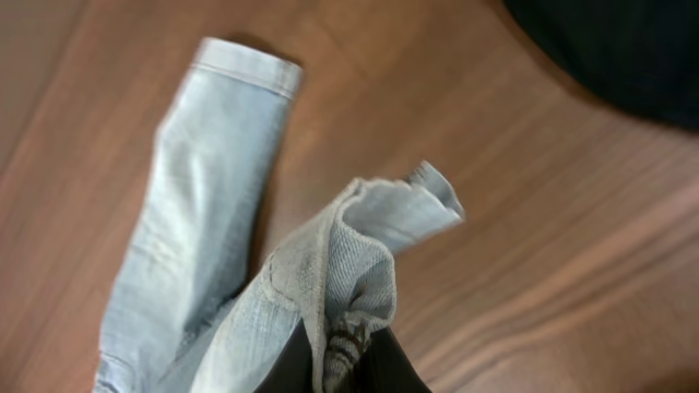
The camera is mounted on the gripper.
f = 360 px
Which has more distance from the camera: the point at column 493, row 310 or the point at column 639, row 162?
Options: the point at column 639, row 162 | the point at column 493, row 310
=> the point at column 493, row 310
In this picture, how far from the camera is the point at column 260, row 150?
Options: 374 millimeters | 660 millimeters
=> 374 millimeters
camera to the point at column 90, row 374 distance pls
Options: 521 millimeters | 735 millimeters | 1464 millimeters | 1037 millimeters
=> 521 millimeters
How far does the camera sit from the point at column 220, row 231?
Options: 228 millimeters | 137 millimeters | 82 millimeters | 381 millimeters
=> 381 millimeters
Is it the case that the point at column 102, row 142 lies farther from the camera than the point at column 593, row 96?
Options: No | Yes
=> Yes
